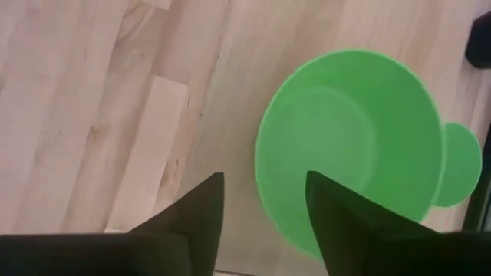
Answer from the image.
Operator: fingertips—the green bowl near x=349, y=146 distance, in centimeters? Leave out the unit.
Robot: 10.3
